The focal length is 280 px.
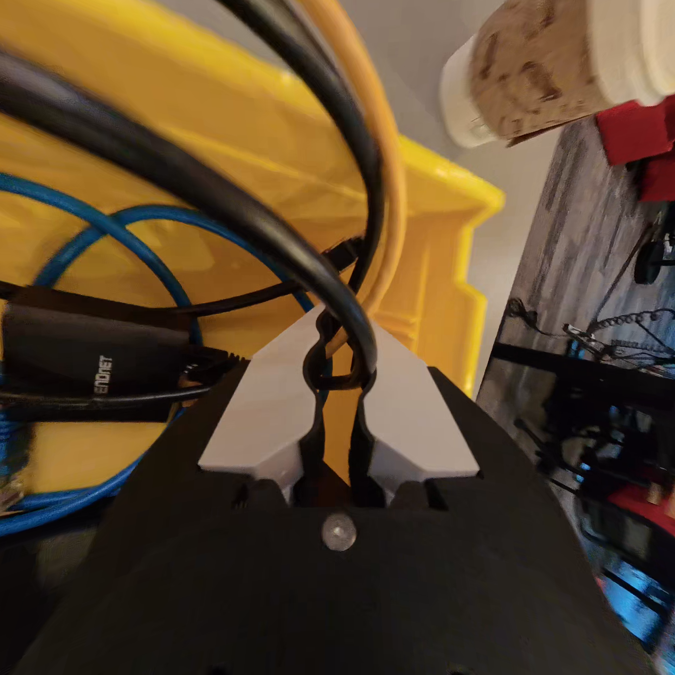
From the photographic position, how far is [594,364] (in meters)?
1.099

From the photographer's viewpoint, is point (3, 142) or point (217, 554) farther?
point (3, 142)

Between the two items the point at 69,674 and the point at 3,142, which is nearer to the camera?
the point at 69,674

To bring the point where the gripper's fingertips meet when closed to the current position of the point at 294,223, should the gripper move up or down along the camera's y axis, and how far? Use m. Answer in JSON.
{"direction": "up", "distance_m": 0.038}

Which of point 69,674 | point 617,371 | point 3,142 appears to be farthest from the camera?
point 617,371

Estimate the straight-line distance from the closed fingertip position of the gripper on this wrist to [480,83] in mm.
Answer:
170

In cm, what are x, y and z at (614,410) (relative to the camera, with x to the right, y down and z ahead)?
(200.5, 52.9, 205.3)

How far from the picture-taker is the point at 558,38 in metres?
0.140

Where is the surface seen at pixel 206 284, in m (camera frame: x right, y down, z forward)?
(-0.068, -0.027, 0.146)

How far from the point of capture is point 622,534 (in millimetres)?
1476

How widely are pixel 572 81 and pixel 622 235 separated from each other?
9.703ft

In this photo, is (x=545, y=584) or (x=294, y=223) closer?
(x=545, y=584)

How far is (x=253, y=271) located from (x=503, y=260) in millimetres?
244

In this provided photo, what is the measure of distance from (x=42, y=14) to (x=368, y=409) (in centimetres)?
10.3

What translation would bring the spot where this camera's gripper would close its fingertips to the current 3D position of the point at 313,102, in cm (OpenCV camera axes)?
(-0.6, -4.0, -8.7)

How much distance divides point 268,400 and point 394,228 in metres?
0.061

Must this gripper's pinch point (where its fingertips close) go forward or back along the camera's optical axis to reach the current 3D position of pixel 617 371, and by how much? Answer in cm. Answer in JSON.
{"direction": "forward", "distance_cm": 88.1}

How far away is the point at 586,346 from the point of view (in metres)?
2.098

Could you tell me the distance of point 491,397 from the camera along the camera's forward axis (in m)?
1.647

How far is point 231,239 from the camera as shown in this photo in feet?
0.452

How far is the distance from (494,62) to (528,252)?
5.613 feet

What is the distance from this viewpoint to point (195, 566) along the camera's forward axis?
4.5cm

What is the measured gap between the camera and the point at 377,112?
0.214ft

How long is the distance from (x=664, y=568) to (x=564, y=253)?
1690 mm

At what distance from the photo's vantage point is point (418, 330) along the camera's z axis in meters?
0.118

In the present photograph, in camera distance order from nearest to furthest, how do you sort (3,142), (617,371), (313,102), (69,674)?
(69,674) < (313,102) < (3,142) < (617,371)

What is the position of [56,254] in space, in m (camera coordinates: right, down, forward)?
(-0.114, -0.034, 0.114)
